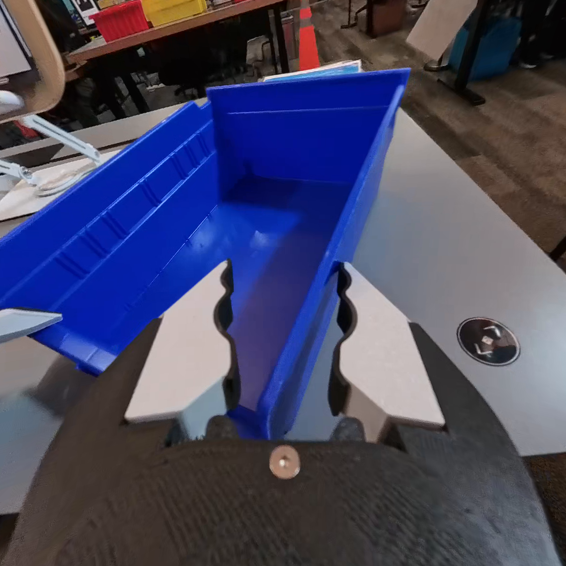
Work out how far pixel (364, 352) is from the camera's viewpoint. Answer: about 0.078 meters
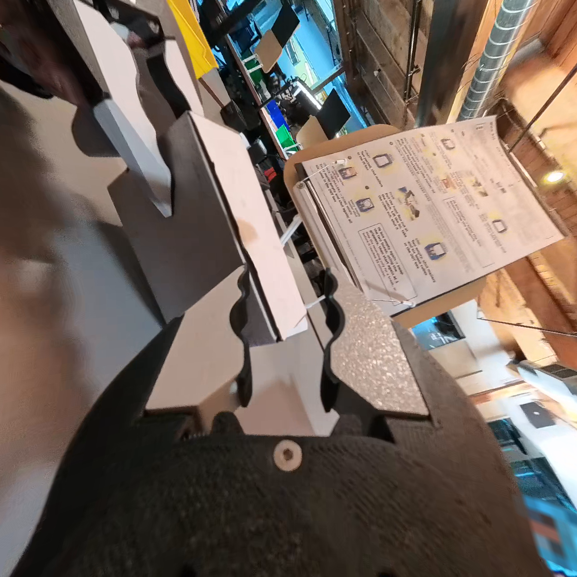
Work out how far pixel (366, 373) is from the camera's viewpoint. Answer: about 0.072 meters
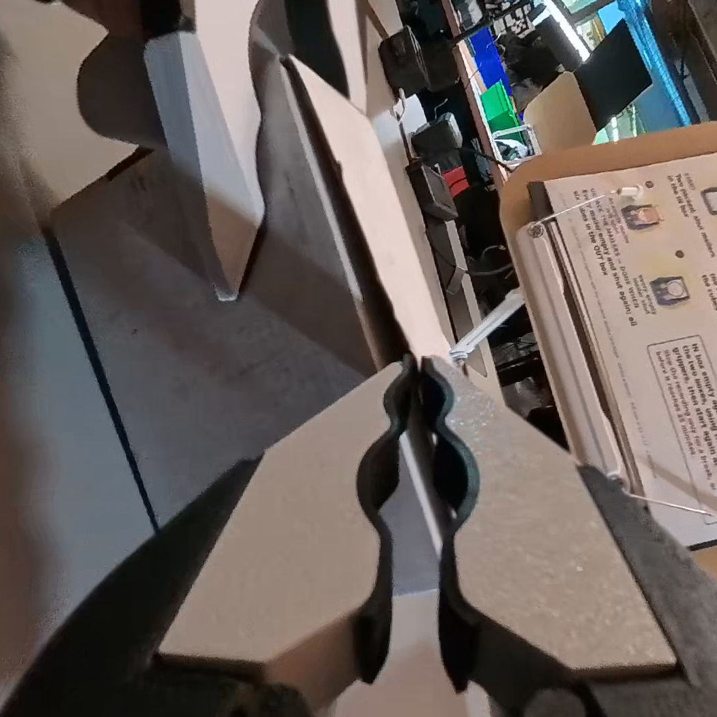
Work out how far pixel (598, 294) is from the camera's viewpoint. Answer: about 0.381 meters
